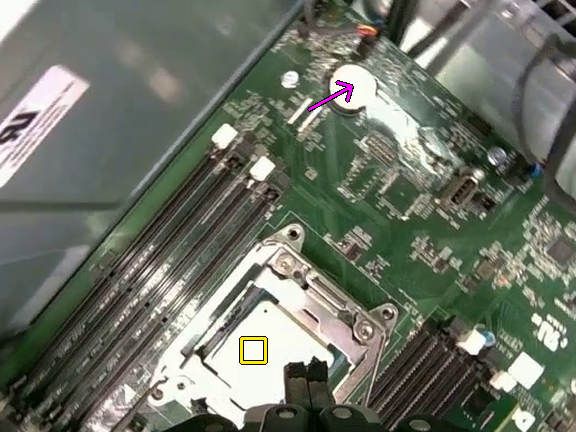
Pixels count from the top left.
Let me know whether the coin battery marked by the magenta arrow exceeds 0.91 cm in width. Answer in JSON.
{"answer": true}
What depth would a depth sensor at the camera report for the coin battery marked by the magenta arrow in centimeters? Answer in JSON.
{"answer_cm": 19}
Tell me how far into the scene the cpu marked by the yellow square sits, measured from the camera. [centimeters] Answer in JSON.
{"answer_cm": 19}
